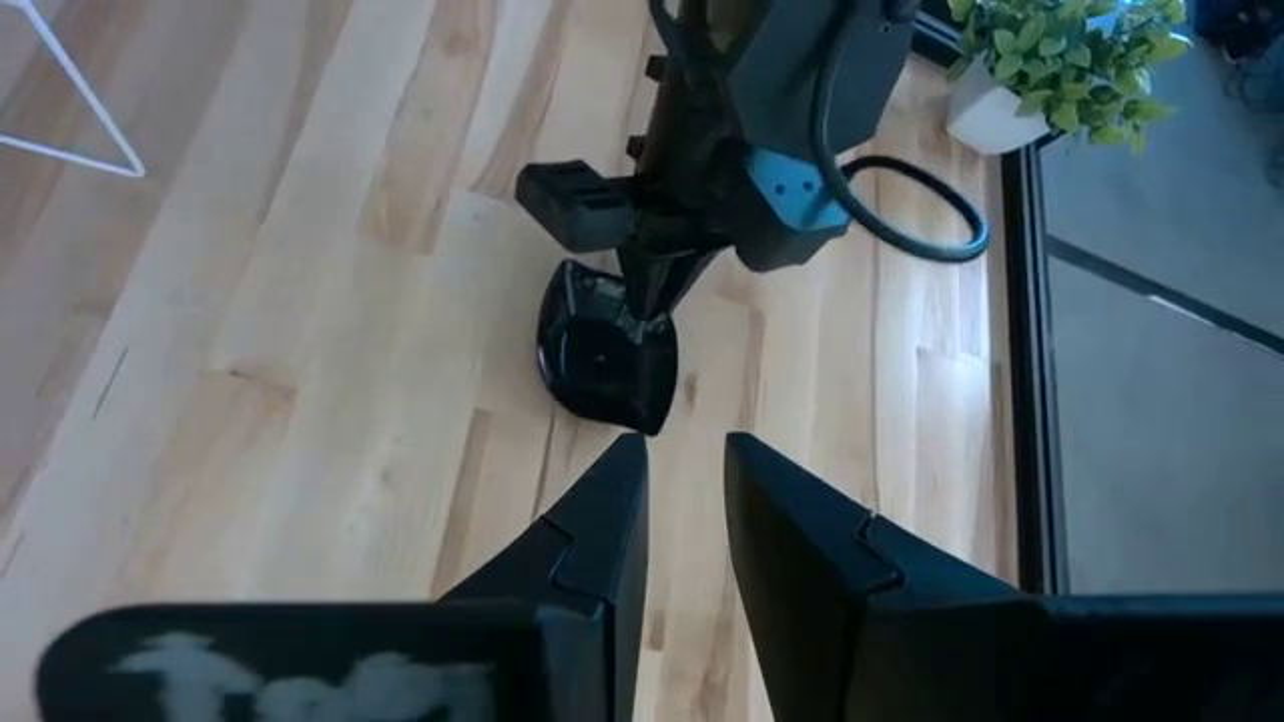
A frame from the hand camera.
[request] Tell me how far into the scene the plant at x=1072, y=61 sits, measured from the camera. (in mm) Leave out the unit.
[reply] 459
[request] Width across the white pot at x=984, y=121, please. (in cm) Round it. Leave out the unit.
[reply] 7
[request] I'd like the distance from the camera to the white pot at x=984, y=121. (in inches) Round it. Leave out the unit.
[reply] 21
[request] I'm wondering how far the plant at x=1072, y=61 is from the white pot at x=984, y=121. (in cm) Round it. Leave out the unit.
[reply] 9
